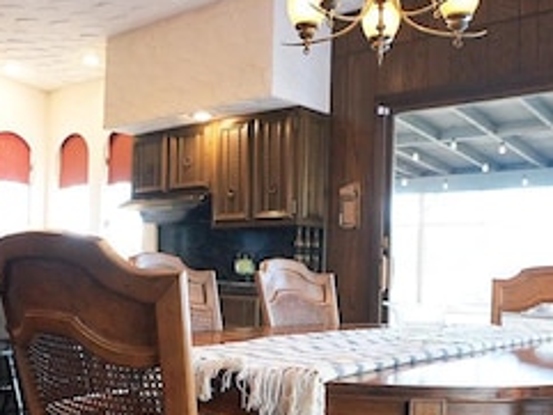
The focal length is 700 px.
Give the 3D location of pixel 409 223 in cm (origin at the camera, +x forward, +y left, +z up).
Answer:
(535, -95, -13)

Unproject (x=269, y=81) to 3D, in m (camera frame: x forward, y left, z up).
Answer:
(4.97, 0.07, 0.86)

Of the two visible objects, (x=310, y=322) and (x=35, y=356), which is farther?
(x=310, y=322)

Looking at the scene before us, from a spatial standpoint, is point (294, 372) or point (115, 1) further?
point (115, 1)

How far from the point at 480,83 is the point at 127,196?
373cm

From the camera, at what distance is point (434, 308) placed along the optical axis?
17.3 feet

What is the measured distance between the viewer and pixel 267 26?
502 centimetres

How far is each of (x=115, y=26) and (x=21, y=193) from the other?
2.76 m

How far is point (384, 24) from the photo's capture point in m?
2.66

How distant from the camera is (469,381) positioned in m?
1.48

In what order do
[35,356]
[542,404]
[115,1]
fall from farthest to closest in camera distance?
[115,1] → [542,404] → [35,356]

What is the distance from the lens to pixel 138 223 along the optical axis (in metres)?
7.05

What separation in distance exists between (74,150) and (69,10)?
2435mm

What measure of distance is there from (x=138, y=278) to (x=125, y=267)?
26 mm

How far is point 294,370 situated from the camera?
1.40 m

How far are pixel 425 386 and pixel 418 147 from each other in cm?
415

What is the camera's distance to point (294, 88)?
517cm

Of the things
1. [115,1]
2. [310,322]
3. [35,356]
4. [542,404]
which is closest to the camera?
[35,356]

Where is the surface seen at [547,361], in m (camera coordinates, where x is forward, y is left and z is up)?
(1.94, -0.70, -0.41)

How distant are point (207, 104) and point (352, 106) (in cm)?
107

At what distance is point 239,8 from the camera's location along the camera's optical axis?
5206 millimetres

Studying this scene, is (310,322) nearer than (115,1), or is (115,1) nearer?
(310,322)

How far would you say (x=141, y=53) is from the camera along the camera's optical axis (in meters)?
5.87
